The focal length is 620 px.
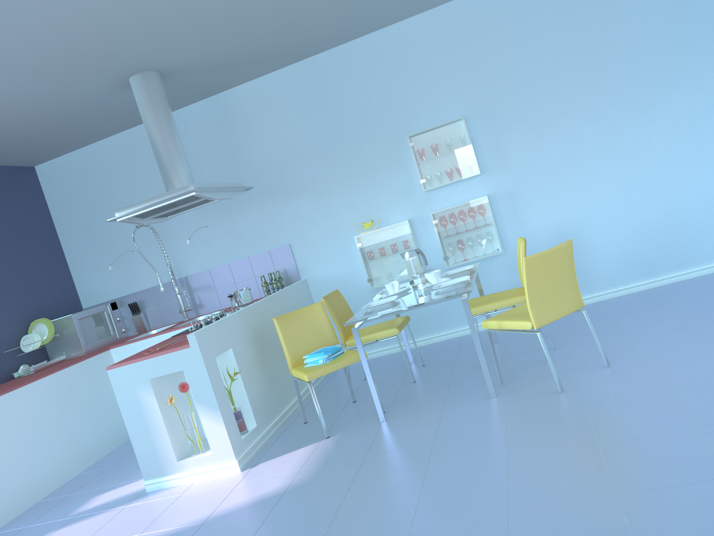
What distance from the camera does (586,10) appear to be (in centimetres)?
447

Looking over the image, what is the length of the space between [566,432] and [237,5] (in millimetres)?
2864

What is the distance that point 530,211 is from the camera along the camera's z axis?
15.6 feet

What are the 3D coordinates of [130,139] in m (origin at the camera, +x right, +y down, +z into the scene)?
(-2.00, -1.13, 5.44)

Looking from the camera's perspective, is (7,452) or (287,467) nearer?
(287,467)

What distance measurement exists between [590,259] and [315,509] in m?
3.05

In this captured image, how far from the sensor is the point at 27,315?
514 cm

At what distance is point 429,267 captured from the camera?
16.4 ft

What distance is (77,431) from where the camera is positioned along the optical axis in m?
4.50

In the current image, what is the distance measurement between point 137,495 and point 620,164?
3.94 metres

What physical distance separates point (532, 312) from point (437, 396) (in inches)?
33.5

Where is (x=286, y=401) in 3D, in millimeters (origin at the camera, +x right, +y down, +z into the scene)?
(-479, 905, 4189)

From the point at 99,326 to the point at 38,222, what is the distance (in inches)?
44.0

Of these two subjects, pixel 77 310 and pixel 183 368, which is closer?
pixel 183 368

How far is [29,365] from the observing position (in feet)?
16.5

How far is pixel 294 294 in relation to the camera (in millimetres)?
4877

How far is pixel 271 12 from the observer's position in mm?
3815

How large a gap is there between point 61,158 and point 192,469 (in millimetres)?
3508

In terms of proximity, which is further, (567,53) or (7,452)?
(567,53)

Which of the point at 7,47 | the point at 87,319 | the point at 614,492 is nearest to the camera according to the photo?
the point at 614,492

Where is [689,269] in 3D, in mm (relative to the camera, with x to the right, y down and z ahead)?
(2443, 13, 4536)

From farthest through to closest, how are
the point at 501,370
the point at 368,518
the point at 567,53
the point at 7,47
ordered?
the point at 567,53 → the point at 501,370 → the point at 7,47 → the point at 368,518

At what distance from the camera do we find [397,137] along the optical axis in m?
4.91
